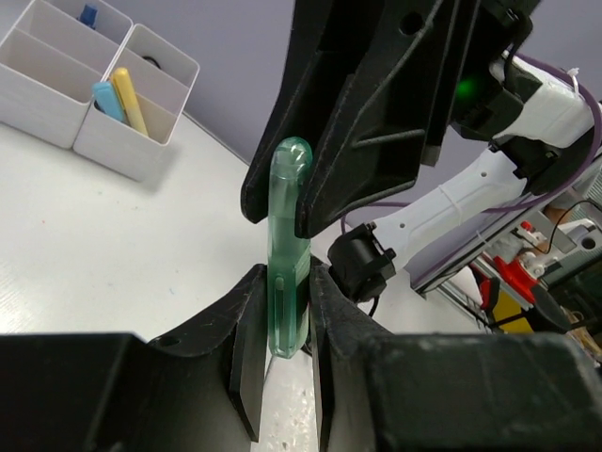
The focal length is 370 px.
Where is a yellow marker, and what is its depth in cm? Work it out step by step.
Position in the image: (124, 87)
Opposite edges: (117, 69), (139, 132)
Span in pixels = sqrt((139 - 117)**2 + (132 - 69)**2) = 67 px
Real span ~ 7.5 cm
Depth = focal length * real span / span in pixels = 370 * 7.5 / 67 = 41.4 cm
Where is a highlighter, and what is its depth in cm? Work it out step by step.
Position in the image: (289, 254)
Opposite edges: (268, 247), (309, 248)
Span in pixels = sqrt((309 - 268)**2 + (248 - 247)**2) = 41 px
Real span ~ 1.4 cm
Depth = focal length * real span / span in pixels = 370 * 1.4 / 41 = 12.6 cm
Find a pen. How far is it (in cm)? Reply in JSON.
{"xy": [105, 94], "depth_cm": 41.6}
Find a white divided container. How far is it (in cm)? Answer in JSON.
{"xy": [105, 140], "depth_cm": 44.5}
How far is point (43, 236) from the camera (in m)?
0.36
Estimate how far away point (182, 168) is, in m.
0.58
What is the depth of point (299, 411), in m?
0.06
